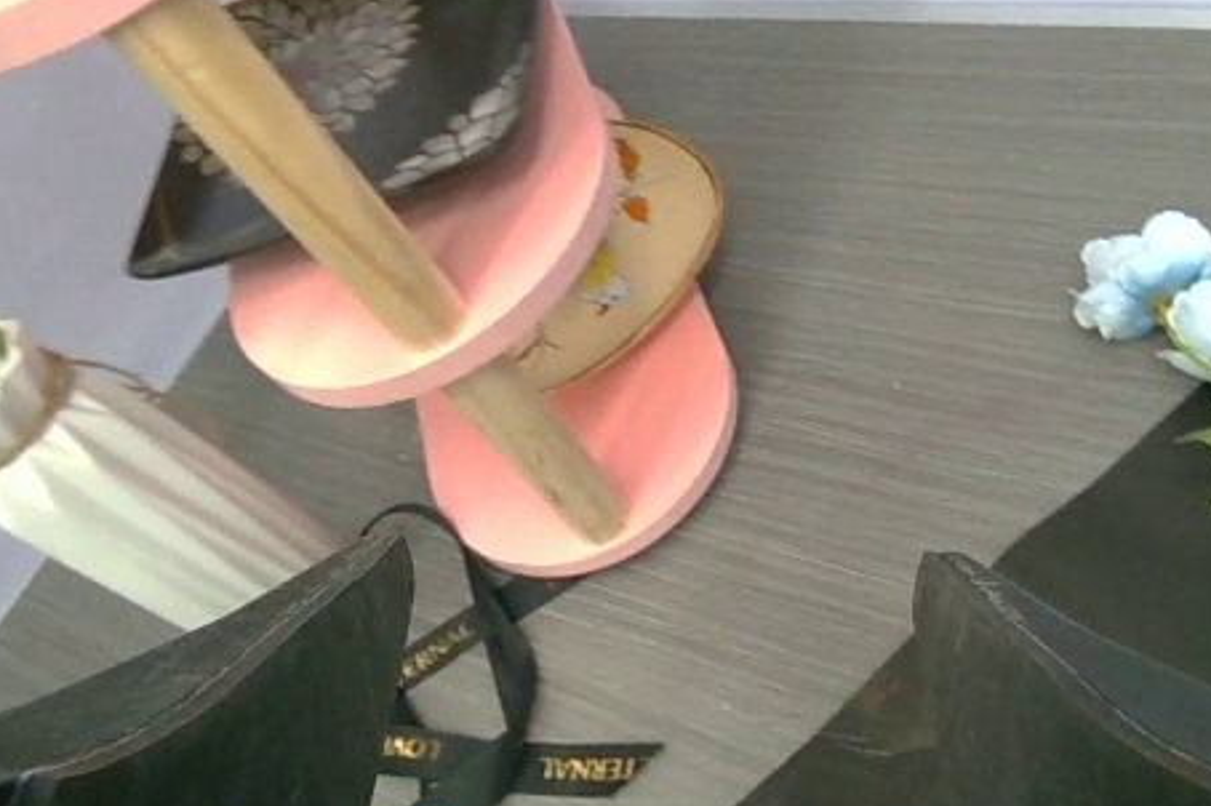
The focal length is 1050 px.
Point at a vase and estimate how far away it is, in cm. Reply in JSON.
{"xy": [70, 455], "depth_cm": 42.2}
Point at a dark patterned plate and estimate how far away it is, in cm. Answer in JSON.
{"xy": [401, 38], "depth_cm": 48.2}
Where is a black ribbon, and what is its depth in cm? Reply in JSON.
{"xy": [462, 772], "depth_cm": 49.0}
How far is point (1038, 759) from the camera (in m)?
0.102
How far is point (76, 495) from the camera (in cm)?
42.8
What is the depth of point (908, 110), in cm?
62.6
